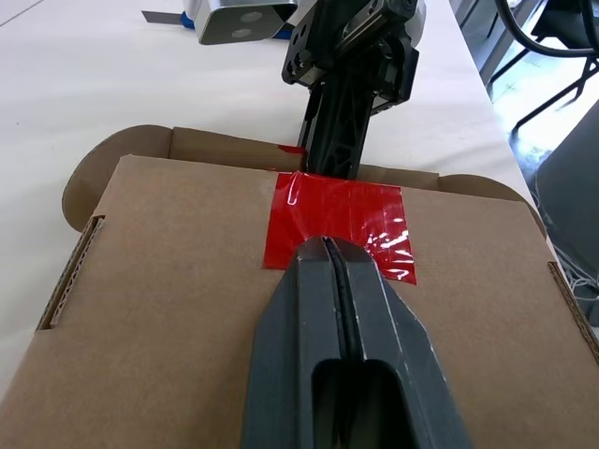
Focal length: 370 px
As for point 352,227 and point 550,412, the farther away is point 352,227.
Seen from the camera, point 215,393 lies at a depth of 8 cm.
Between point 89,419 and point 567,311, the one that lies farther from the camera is point 567,311.
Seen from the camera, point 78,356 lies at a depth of 8 cm.
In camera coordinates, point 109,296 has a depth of 9 cm.
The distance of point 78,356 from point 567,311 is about 13 cm.
